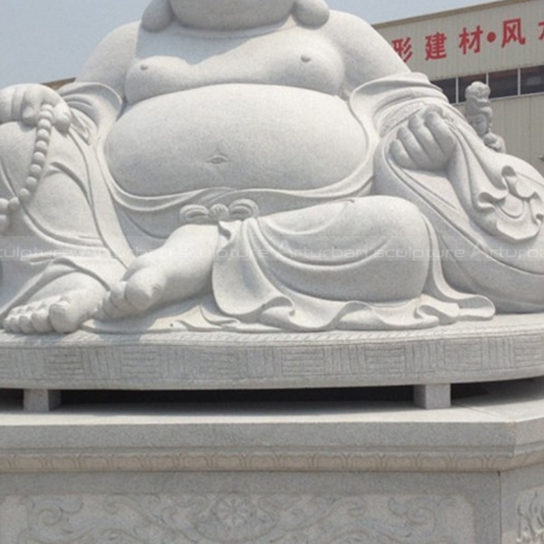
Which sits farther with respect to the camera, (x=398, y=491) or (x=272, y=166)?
(x=272, y=166)

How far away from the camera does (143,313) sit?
8.43ft

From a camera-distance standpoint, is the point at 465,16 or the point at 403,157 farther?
the point at 465,16

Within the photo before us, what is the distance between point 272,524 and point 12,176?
1.34m

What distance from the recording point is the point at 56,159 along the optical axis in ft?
9.28

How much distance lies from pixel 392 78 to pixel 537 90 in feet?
44.8

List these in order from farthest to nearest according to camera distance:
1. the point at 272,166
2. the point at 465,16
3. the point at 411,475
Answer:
the point at 465,16, the point at 272,166, the point at 411,475

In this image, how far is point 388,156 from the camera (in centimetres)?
290

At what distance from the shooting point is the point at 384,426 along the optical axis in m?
2.35

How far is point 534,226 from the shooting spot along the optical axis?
9.06 feet

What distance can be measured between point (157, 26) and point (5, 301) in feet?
4.22

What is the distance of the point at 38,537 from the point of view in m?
2.53

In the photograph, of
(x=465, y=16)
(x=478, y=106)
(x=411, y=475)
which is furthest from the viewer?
(x=465, y=16)

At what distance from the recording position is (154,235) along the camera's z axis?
297cm

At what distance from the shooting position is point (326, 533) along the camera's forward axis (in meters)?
2.46

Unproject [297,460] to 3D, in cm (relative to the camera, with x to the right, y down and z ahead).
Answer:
(7, 51, 240)

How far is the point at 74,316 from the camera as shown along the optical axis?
99.6 inches

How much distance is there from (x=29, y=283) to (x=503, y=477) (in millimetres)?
1527

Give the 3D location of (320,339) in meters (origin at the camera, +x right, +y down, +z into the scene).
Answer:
(0.13, 0.19, 2.46)

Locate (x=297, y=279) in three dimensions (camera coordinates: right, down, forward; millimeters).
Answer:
(77, 23, 2629)

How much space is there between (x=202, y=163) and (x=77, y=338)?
762mm

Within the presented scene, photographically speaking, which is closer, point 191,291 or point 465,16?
point 191,291

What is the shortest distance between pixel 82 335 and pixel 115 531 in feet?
1.85
